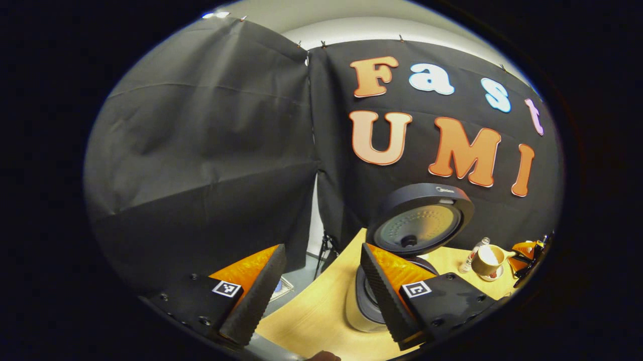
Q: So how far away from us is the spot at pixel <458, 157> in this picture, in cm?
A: Its depth is about 52.0cm.
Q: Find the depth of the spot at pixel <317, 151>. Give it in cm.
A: The camera is 103.1cm from the spot at pixel <317, 151>.
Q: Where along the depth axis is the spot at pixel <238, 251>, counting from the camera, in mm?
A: Estimated at 588mm.
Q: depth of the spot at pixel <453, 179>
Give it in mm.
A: The spot at pixel <453, 179> sits about 558mm away.
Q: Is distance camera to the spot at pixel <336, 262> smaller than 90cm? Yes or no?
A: Yes.
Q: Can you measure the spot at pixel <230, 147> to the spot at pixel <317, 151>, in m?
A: approx 0.620m
